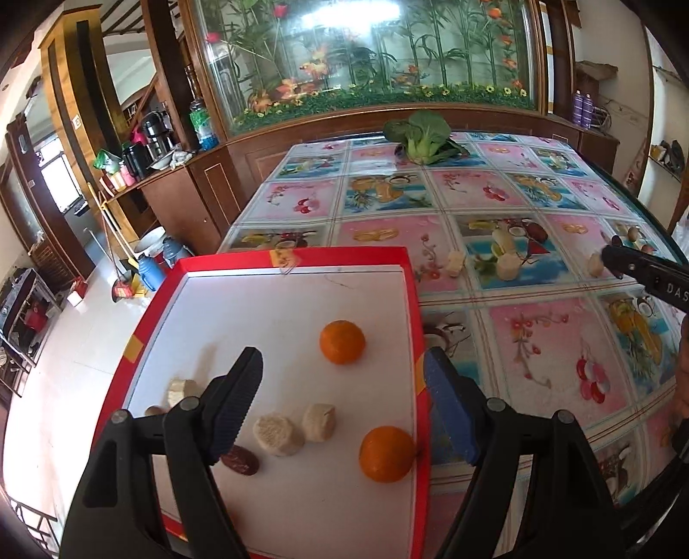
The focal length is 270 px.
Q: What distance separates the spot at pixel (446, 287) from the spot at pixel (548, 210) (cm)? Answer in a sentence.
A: distance from the spot at pixel (446, 287) to the spot at pixel (548, 210) is roughly 24.0 cm
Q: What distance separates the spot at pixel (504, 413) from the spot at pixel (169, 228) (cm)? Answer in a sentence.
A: distance from the spot at pixel (504, 413) to the spot at pixel (169, 228) is roughly 180.6 cm
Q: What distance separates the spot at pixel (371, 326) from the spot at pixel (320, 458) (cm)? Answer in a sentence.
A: distance from the spot at pixel (371, 326) to the spot at pixel (320, 458) is roughly 11.1 cm
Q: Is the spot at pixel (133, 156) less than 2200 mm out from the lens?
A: Yes.
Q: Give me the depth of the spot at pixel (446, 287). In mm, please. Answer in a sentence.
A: In this image, the depth of the spot at pixel (446, 287) is roughly 233 mm.
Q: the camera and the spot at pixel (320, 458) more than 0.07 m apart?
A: Yes.
